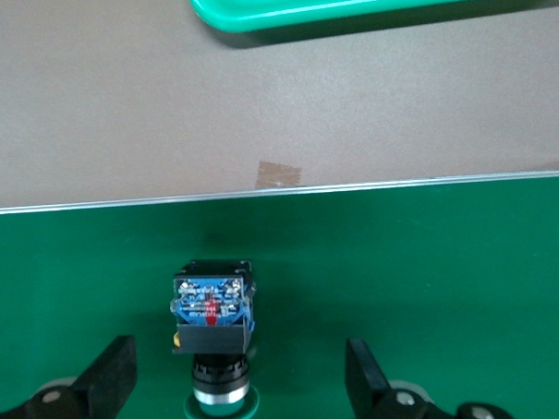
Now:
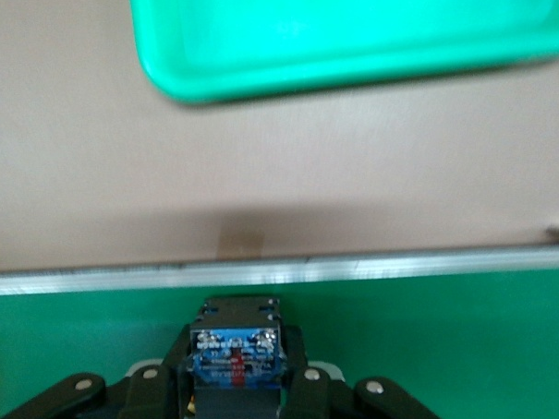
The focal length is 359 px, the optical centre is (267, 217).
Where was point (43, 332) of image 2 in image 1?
[105, 246]
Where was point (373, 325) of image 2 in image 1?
[419, 230]
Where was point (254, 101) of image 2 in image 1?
[294, 37]
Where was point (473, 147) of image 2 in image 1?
[504, 78]
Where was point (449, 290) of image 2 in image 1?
[490, 195]
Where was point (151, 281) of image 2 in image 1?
[207, 195]
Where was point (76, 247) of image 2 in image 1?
[119, 184]
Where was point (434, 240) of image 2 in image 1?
[465, 170]
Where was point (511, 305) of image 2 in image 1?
[548, 209]
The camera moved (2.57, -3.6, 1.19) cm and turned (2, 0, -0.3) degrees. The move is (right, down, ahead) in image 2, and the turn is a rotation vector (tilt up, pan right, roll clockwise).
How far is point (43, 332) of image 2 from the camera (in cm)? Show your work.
In image 1: (105, 246)
Lens distortion: small
Without the rotation = (105, 246) rotated by (-2, 0, 0.3) degrees = (104, 258)
Parallax in y = 258 − 332 = -74 px
Pixels from centre = 258 − 217 = 41 px
Depth = (focal length × move down − pixels from centre × move ahead) ÷ parallax = (359 × (-3.6) − 41 × 1.19) ÷ (-74) = (-1292.4 − 48.79) ÷ (-74) = -1341.19 ÷ (-74) = 18.1 cm
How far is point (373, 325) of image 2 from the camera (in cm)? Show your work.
In image 1: (419, 230)
Lens distortion: small
Without the rotation = (419, 230) rotated by (-2, 0, 0.3) degrees = (419, 243)
Parallax in y = 243 − 325 = -82 px
Pixels from centre = 243 − 217 = 26 px
Depth = (focal length × move down − pixels from centre × move ahead) ÷ parallax = (359 × (-3.6) − 26 × 1.19) ÷ (-82) = (-1292.4 − 30.94) ÷ (-82) = -1323.34 ÷ (-82) = 16.1 cm
